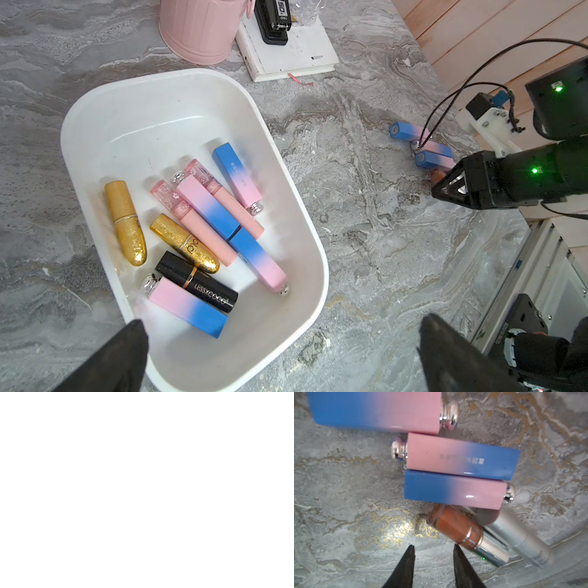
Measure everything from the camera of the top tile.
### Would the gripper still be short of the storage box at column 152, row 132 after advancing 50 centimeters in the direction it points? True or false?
False

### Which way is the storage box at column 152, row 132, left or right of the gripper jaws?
Left

